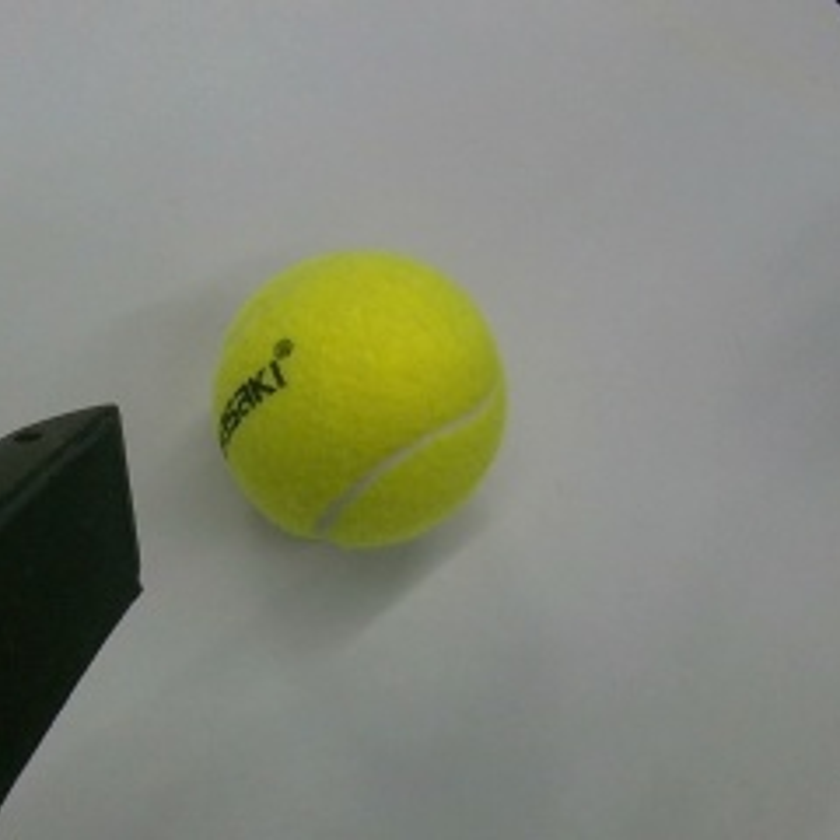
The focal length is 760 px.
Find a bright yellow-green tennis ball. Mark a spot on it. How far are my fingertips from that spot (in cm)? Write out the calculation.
Where the fingertips would meet: pixel (495, 434), depth ≈ 11.2 cm
Bright yellow-green tennis ball: pixel (358, 407), depth ≈ 14.3 cm
Ahead = object depth - fingertip depth = 14.3 - 11.2 = 3.1 cm
Right of the fingertips ≈ -2.3 cm
Down from the fingertips ≈ -0.4 cm
Distance = √(ahead² + right² + down²) = √(3.1² + (-2.3)² + (-0.4)²) = 3.9 cm
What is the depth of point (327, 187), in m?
0.24
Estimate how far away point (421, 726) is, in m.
0.18
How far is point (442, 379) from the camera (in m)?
0.15
